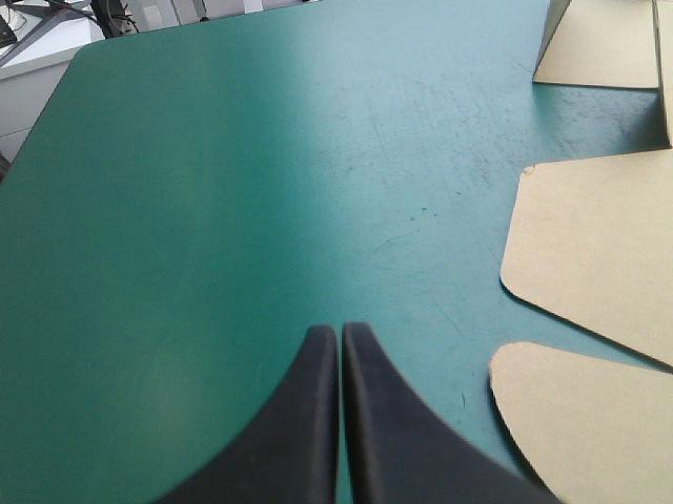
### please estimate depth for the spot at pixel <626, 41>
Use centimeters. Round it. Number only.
50

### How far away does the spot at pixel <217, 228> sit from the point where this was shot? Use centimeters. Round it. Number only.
39

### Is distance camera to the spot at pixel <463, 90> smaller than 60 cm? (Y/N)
Y.

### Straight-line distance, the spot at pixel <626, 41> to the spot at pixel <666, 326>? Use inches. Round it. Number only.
13

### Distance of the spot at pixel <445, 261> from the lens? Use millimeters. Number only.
336

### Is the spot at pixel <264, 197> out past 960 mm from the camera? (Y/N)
N.

